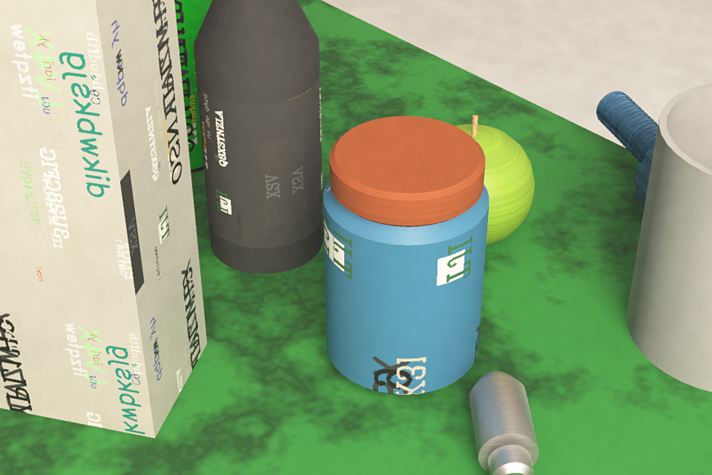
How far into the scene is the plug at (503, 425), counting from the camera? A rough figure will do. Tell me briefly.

Maybe 18 in.

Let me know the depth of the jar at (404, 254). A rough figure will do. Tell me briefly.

Close to 18 in.

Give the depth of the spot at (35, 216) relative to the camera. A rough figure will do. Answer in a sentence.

It's 17 in away.

